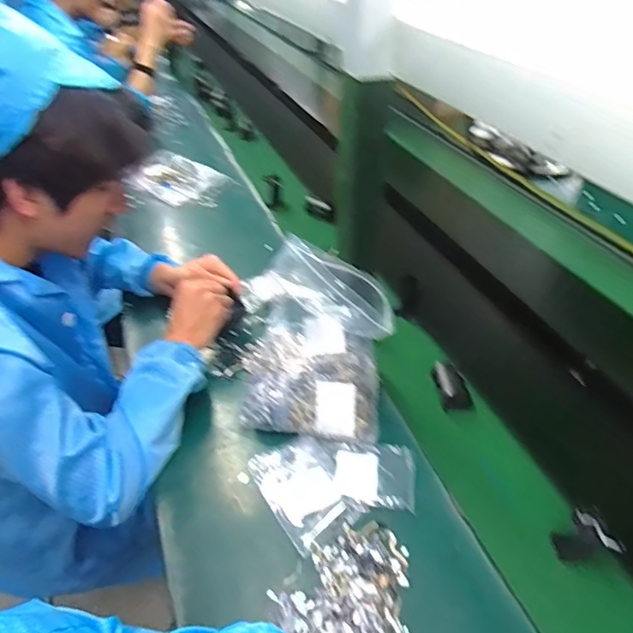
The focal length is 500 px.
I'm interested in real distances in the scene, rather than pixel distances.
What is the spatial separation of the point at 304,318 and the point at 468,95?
1.102 ft

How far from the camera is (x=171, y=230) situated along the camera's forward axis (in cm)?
124.9

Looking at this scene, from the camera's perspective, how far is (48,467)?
1.811 ft

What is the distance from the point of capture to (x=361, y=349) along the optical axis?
0.699 metres

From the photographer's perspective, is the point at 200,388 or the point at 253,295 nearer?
the point at 200,388

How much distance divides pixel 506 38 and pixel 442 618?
0.762m

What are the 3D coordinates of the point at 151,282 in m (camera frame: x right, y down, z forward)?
(-0.289, -0.057, 0.887)

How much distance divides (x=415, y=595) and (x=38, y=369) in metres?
0.488

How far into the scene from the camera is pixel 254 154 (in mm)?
1513

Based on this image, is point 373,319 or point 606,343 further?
point 606,343

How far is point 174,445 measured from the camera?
649 millimetres

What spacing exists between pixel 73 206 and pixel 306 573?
1.764ft

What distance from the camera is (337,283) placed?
2.023 ft

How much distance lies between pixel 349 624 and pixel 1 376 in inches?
17.66

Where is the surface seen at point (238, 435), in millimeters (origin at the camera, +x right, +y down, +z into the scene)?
(-107, 164, 680)

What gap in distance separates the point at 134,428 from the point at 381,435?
32.1cm

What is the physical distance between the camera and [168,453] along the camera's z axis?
0.642 metres

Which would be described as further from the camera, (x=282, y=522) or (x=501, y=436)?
(x=501, y=436)

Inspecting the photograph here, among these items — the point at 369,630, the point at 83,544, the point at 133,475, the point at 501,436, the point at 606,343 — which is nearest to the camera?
the point at 369,630

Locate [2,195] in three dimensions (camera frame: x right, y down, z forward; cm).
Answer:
(-35.6, -13.5, 58.3)

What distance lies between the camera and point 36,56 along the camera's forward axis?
58.7 centimetres

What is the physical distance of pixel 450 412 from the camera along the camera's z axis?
708 millimetres

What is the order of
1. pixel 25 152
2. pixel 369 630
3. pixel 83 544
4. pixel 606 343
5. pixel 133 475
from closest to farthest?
pixel 369 630, pixel 25 152, pixel 133 475, pixel 83 544, pixel 606 343
